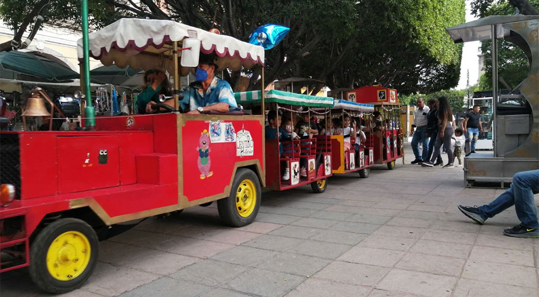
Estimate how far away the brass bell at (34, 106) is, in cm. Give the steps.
Edges: (21, 114), (50, 114)
Real size ≈ 28.6 cm
Size in the image = 50 - 21 = 29 px
Focal length ≈ 390 px
Depth = focal length * real size / size in the image = 390 * 28.6 / 29 = 384.6 cm
